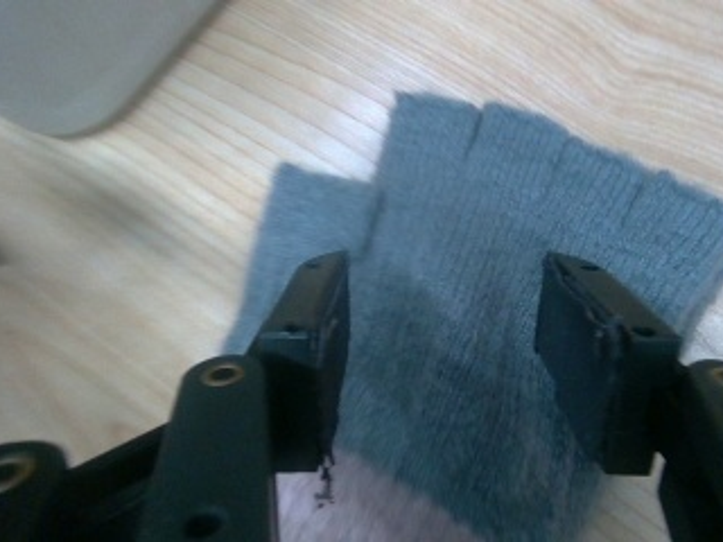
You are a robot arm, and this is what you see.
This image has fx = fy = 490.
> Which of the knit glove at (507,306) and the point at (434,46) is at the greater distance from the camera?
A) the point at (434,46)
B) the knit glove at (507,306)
A
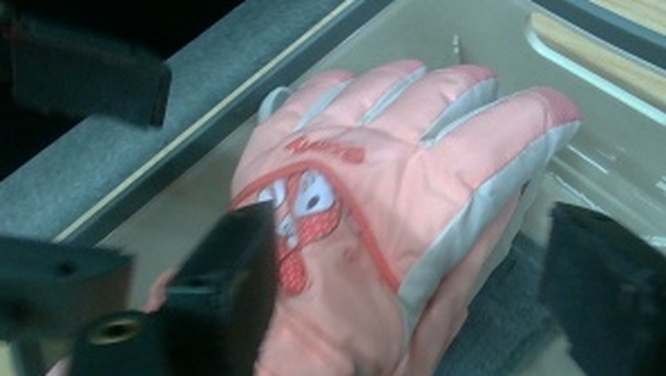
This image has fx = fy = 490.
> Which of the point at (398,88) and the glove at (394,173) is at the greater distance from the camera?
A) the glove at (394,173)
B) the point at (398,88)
B
